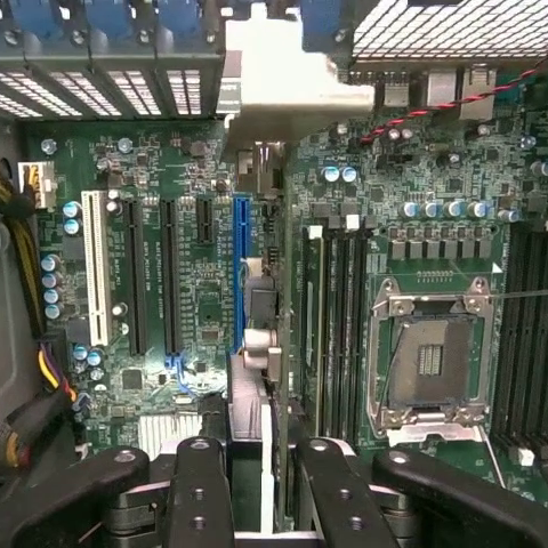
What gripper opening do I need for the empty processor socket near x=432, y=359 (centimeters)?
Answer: 7.8 cm
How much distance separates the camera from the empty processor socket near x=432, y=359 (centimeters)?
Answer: 27.5 cm
